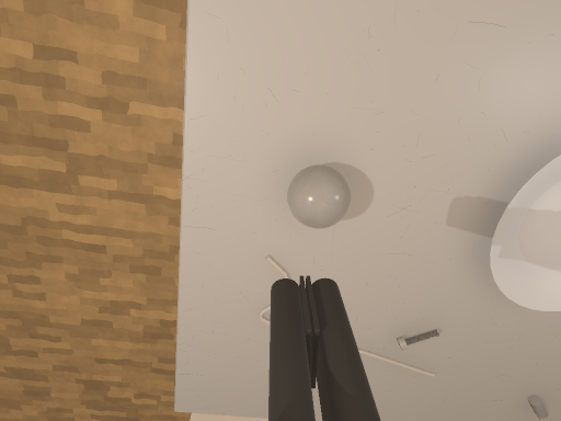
- What's the straight distance from the plug at pixel 538,408 over to the bolt at pixel 415,339? Report lengths in centimetres.
- about 23.7 cm
- Compared to the ball at pixel 319,196, how much farther from the lens is the plug at pixel 538,408? Report lengths in centimetres.
- about 17.7 cm
- Need the farther of the bolt at pixel 415,339 and the surface at 83,257 from the camera.
- the surface at 83,257
- i need the depth for the surface at 510,134
Report lengths in centimetres.
- about 26.8 cm
- Hey, which is nearer the camera, the surface at 57,150 or the surface at 482,345?
- the surface at 482,345
- Can you tell how far the surface at 8,387 is from the camera? Report lengths in centimetres.
- about 129.0 cm
